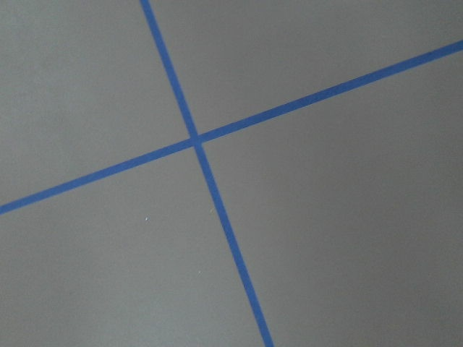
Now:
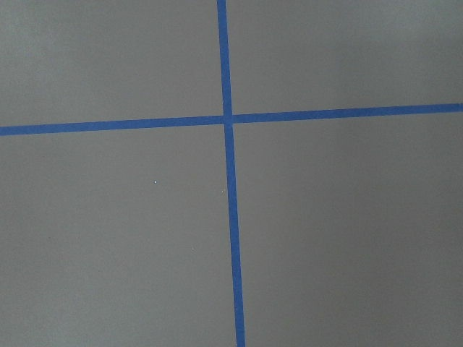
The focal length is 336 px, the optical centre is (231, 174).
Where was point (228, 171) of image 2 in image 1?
[211, 190]
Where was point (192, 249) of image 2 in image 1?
[199, 273]
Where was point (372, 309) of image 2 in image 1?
[393, 287]
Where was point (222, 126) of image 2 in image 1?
[192, 148]
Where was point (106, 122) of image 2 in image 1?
[87, 177]
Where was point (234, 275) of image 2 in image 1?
[245, 287]
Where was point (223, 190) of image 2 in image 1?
[212, 209]
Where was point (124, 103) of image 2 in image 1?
[97, 154]
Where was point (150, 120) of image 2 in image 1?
[124, 163]
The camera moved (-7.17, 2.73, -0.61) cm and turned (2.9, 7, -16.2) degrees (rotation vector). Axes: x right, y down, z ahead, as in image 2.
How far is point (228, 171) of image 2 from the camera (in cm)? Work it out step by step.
Match in image 1: (211, 190)
Lens distortion: small
Without the rotation = (211, 190) rotated by (-2.9, -7, 16.2) degrees = (164, 195)
Shift in x = 164 - 228 = -64 px
Pixels from centre = 164 - 231 = -67 px
Depth = (focal length * move right - pixels from centre * move ahead) / shift = (336 * (-7.17) - (-67) * (-0.61)) / (-64) = (-2409.12 - 40.87) / (-64) = -2449.99 / (-64) = 38.3 cm
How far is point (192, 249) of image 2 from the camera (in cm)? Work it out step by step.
Match in image 1: (199, 273)
Lens distortion: small
Without the rotation = (199, 273) rotated by (-2.9, -7, 16.2) degrees = (126, 275)
Shift in x = 126 - 192 = -66 px
Pixels from centre = 126 - 231 = -105 px
Depth = (focal length * move right - pixels from centre * move ahead) / shift = (336 * (-7.17) - (-105) * (-0.61)) / (-66) = (-2409.12 - 64.05) / (-66) = -2473.17 / (-66) = 37.5 cm
